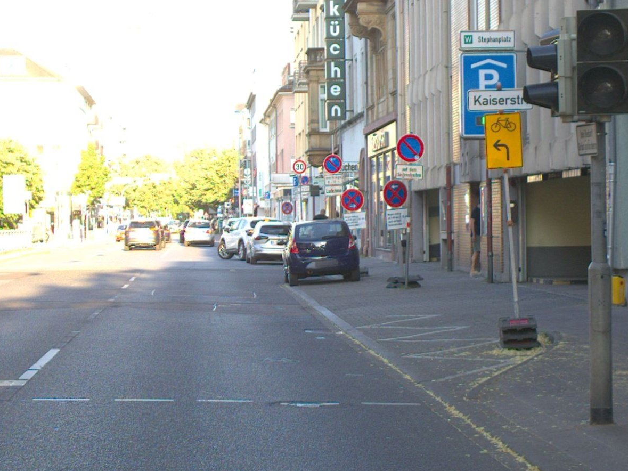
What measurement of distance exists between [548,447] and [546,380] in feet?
14.3

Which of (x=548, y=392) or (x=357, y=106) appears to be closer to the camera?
(x=548, y=392)

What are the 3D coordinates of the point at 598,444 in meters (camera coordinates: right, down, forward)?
(1.91, 1.39, 12.36)

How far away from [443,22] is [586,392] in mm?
34887

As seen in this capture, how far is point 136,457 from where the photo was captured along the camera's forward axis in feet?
38.4

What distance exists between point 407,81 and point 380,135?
9722 mm

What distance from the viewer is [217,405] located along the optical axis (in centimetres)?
1501

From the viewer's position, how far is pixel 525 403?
15.2m

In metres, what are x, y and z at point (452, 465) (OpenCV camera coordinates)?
(0.87, 1.44, 11.54)

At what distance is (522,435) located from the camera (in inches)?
522

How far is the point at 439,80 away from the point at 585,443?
37844mm

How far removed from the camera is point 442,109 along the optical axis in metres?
49.8

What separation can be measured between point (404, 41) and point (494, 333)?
1426 inches

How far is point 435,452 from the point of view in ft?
40.3

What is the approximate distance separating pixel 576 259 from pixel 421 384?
21.3m

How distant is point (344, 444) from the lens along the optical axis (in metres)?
12.6

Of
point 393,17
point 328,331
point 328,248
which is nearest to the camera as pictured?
point 328,331

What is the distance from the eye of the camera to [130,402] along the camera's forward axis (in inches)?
596

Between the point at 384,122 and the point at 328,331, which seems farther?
the point at 384,122

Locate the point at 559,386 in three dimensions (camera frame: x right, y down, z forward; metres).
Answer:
(2.18, 1.33, 16.29)

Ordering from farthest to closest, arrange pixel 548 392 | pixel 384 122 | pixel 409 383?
pixel 384 122 → pixel 409 383 → pixel 548 392

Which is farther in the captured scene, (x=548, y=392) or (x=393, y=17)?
(x=393, y=17)

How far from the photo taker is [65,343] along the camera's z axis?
2168cm
